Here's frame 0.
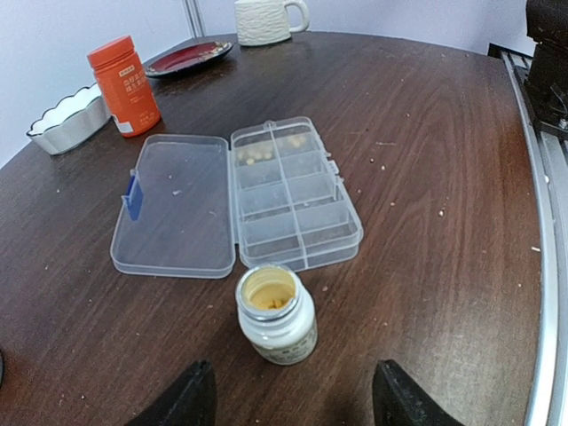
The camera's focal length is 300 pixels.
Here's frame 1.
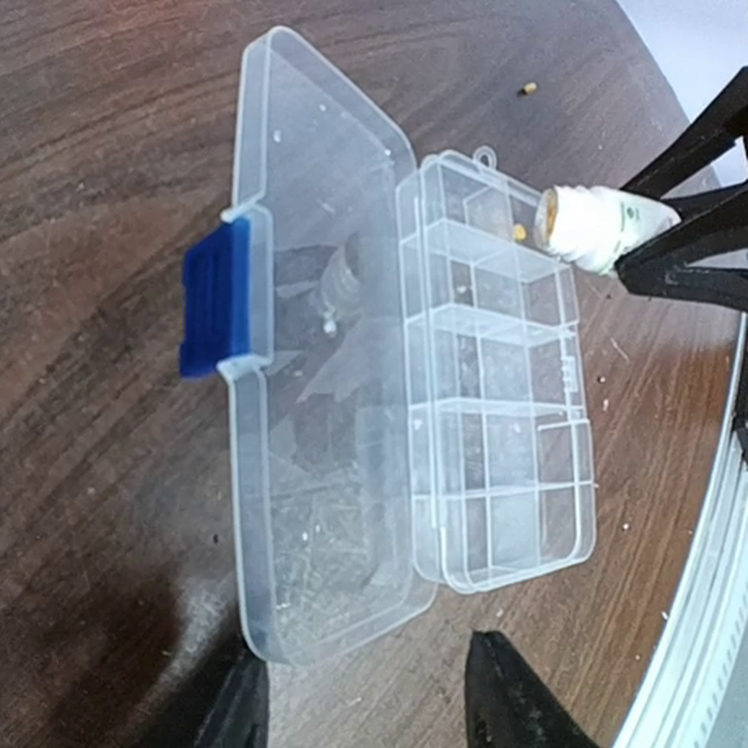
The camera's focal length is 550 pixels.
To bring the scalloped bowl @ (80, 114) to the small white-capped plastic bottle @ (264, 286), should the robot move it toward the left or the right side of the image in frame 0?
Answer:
Right.
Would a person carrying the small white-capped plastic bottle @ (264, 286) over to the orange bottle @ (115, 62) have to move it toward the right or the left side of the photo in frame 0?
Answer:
Left.
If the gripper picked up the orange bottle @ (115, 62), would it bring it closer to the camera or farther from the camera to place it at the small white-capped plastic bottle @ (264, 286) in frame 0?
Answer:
Closer.
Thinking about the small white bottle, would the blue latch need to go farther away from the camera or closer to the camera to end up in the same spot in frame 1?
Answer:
Farther.
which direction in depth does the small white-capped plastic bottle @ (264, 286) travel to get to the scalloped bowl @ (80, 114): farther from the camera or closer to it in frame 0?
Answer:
Farther.
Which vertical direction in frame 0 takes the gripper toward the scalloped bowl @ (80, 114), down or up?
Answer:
Up.
